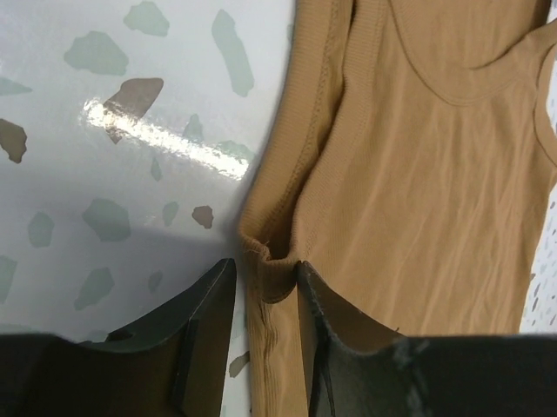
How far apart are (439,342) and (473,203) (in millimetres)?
284

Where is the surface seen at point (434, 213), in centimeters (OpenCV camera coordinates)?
(11.0, 0.1, 24.7)

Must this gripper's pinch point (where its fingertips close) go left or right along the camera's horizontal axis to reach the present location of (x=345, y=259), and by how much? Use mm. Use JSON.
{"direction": "right", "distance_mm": 43}

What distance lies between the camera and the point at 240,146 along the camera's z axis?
0.476ft

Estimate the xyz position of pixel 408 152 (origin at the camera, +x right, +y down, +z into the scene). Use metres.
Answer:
(0.078, -0.037, 0.213)

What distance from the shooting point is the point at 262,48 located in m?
0.141

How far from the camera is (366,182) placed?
7.57 inches

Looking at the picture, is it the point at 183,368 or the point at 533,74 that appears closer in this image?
the point at 183,368

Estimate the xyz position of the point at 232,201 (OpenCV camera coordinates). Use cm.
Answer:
(-2.2, -0.4, 14.9)

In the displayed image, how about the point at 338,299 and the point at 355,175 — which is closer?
the point at 338,299

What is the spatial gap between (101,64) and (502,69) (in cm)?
27.9

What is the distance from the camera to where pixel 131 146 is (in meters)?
0.120

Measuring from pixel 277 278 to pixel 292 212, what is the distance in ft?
0.109

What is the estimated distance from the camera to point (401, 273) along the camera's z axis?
238 mm

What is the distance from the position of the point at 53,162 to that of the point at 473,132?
0.876 feet

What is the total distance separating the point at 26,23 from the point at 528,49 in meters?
0.335

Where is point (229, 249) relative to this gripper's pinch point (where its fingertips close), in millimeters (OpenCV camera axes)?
(-16, -7, 5)

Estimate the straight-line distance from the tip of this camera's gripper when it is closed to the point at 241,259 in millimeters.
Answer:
15

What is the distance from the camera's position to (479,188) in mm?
280

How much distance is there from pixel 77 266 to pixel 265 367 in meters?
0.109

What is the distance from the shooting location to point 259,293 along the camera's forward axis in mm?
153

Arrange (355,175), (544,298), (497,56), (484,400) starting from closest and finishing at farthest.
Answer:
(484,400)
(355,175)
(497,56)
(544,298)

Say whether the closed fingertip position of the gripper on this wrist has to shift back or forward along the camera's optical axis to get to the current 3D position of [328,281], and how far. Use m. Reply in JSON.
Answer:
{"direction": "forward", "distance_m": 0.045}

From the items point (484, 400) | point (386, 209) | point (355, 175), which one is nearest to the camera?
point (484, 400)

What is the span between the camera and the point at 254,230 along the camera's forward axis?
0.504 feet

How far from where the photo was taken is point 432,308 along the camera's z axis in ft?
0.913

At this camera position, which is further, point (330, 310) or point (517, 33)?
point (517, 33)
